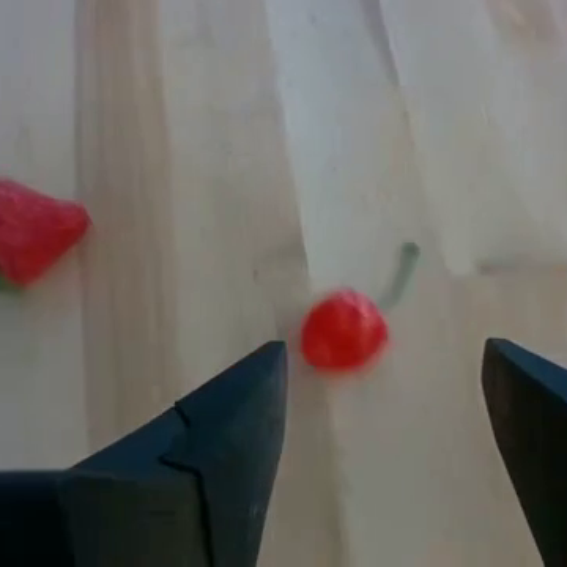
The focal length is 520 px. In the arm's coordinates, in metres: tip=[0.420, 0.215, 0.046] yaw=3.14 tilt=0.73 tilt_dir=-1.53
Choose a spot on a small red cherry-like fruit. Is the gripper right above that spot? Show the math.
Small red cherry-like fruit: at (344, 329)
Going straight down, the gripper lands at: (391, 401)
Offset right in the picture ~ -0.013 m
Offset up in the picture ~ 0.017 m
Picture right, in the arm's axes = (cos(yaw), sin(yaw)) = (cos(3.14), sin(3.14)) = (-1.000, 0.002)
Picture up, in the arm's axes = (-sin(yaw), cos(yaw)) = (-0.002, -1.000)
Move = offset right * picture right + offset up * picture up = -0.013 * (-1.000, 0.002) + 0.017 * (-0.002, -1.000) = (0.013, -0.017) m
New position = tip + move = (0.420, 0.215) + (0.013, -0.017) = (0.433, 0.198) m
Distance to move = sqrt(0.013**2 + (-0.017)**2) = 0.021 m
Lined up (within 0.02 m)? 0.021 >= 0.02, so no
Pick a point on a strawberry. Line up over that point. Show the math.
Strawberry: at (5, 233)
Going straight down, the gripper lands at: (391, 401)
Offset right in the picture ~ -0.110 m
Offset up in the picture ~ 0.043 m
Picture right, in the arm's axes = (cos(yaw), sin(yaw)) = (cos(3.14), sin(3.14)) = (-1.000, 0.002)
Picture up, in the arm's axes = (-sin(yaw), cos(yaw)) = (-0.002, -1.000)
Move = offset right * picture right + offset up * picture up = -0.110 * (-1.000, 0.002) + 0.043 * (-0.002, -1.000) = (0.110, -0.043) m
New position = tip + move = (0.420, 0.215) + (0.110, -0.043) = (0.530, 0.172) m
Distance to move = sqrt(0.110**2 + (-0.043)**2) = 0.118 m
Lined up before moving (within 0.02 m)? 0.118 >= 0.02, so no
